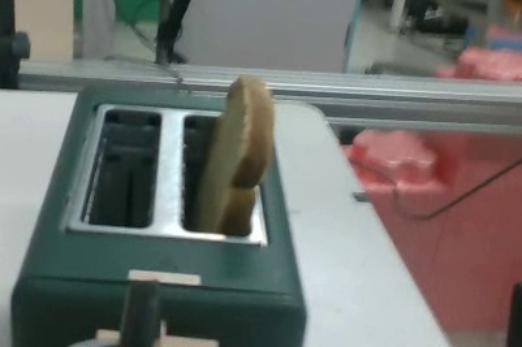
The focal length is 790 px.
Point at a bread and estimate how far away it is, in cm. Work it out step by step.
Position in the image: (240, 154)
Edges: (218, 231), (260, 79)
Size in pixels = sqrt((260 - 218)^2 + (231 - 79)^2) = 158 px
Actual size ≈ 8.1 cm
Depth = focal length * actual size / size in pixels = 790 * 8.1 / 158 = 40.5 cm
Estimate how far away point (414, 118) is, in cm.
107.5
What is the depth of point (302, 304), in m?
0.333
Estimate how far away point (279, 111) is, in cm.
86.8
